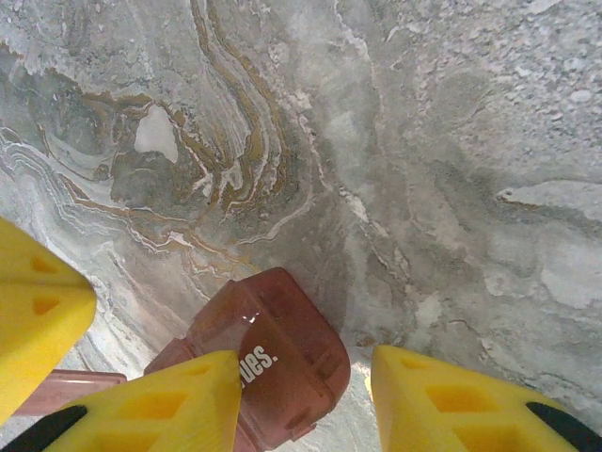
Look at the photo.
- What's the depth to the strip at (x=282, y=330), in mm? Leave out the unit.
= 89
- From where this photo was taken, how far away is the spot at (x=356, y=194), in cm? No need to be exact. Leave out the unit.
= 10
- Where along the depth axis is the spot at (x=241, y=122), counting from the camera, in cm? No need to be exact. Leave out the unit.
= 11
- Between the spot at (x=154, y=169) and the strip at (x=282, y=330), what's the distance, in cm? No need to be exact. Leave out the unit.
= 8
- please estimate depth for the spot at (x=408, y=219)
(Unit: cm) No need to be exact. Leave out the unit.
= 9
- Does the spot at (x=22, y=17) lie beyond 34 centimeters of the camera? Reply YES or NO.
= NO
